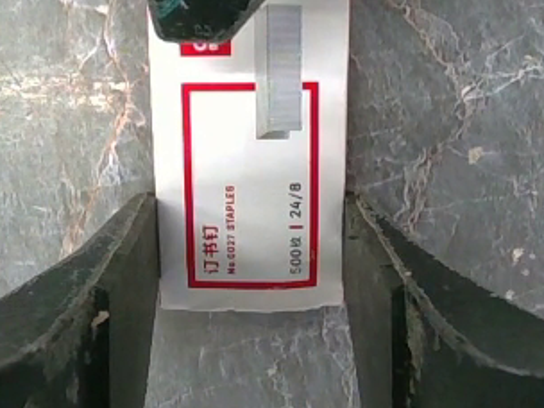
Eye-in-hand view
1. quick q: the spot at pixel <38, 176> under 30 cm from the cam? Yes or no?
yes
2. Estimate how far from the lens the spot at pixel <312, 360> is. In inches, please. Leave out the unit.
6.6
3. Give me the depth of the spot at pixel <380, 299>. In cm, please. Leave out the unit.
10.4
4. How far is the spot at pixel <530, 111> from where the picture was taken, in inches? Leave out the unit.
5.9
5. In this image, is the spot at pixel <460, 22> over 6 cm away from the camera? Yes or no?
yes
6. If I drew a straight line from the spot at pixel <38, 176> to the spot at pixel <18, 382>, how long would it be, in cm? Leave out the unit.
9.7
